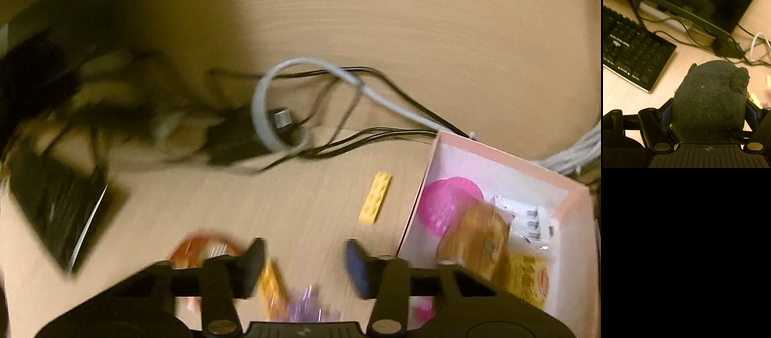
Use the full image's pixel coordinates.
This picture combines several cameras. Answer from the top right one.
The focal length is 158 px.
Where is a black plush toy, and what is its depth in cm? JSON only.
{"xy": [710, 99], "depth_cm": 10.4}
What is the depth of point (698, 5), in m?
0.352
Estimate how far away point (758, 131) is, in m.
0.072
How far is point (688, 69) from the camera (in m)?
0.382
